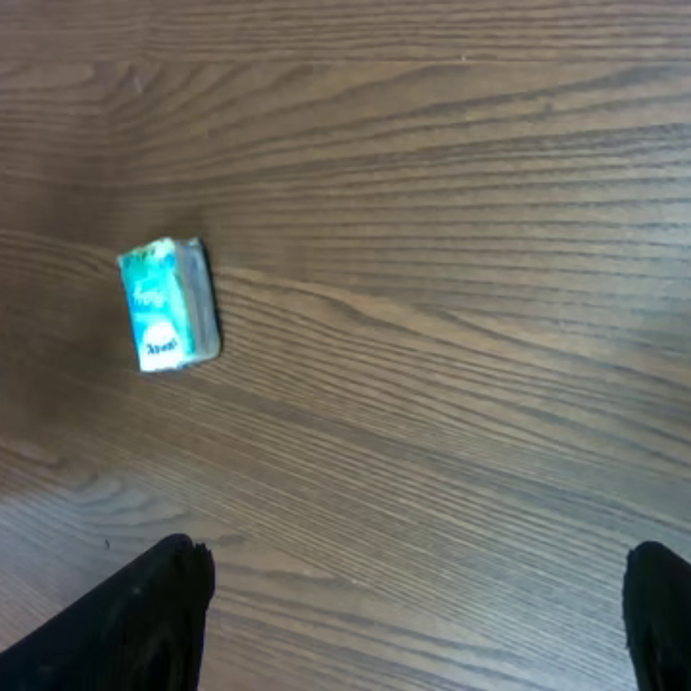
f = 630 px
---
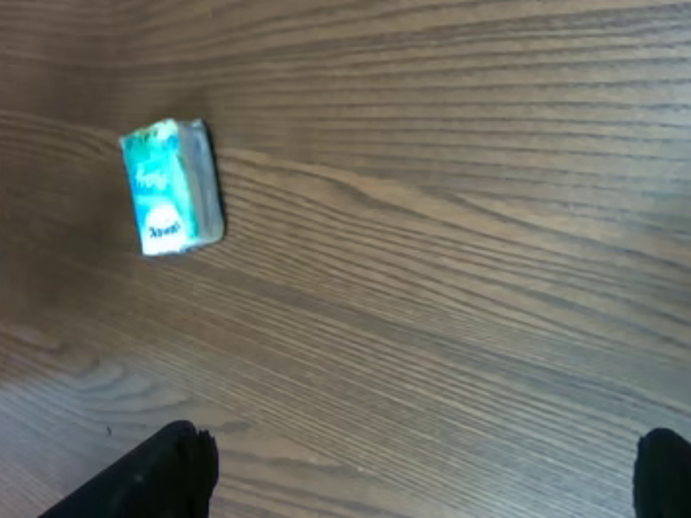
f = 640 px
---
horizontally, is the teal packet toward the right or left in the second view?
left
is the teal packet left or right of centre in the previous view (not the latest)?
left
